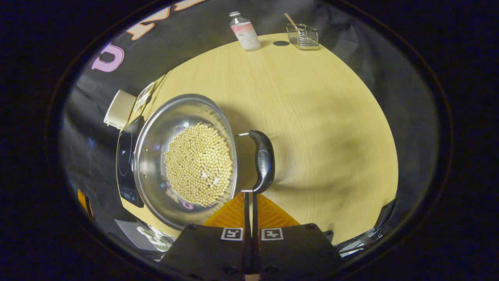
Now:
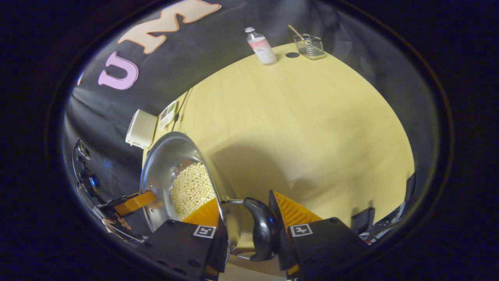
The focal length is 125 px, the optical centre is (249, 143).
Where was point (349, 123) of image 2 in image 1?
[326, 128]
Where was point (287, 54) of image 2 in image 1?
[275, 42]
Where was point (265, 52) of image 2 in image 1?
[246, 37]
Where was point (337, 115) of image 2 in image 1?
[313, 115]
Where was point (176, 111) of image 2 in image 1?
[151, 92]
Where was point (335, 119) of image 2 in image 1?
[309, 120]
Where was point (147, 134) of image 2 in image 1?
[124, 114]
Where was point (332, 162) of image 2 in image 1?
[291, 174]
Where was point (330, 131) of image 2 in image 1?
[297, 134]
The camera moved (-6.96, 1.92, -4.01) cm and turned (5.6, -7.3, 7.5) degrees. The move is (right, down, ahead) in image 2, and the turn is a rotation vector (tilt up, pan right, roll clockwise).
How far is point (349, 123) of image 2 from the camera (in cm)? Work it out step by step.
Match in image 1: (326, 128)
Lens distortion: too large to triangulate
Depth by eye ≈ 21.2 cm
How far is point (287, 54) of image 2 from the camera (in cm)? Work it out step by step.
Match in image 1: (275, 42)
Lens distortion: too large to triangulate
Depth by eye ≈ 35.7 cm
